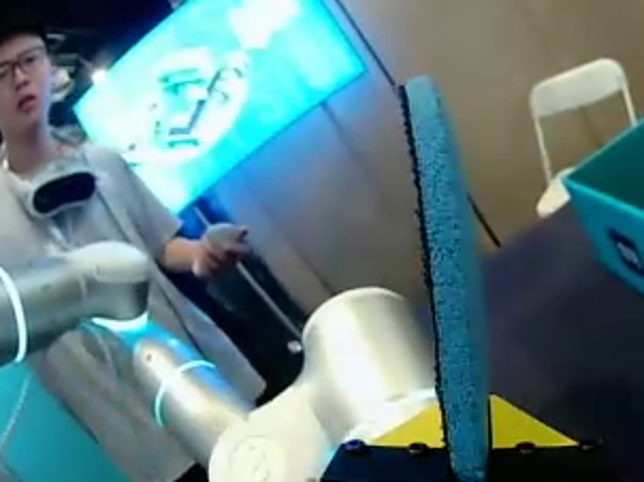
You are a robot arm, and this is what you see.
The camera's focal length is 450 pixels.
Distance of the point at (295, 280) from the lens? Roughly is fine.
217 cm
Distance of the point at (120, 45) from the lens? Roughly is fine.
511 cm
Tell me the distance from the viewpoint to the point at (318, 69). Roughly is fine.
157 cm
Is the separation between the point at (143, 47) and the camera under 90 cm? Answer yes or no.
No
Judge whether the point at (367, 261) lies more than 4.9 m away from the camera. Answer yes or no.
No
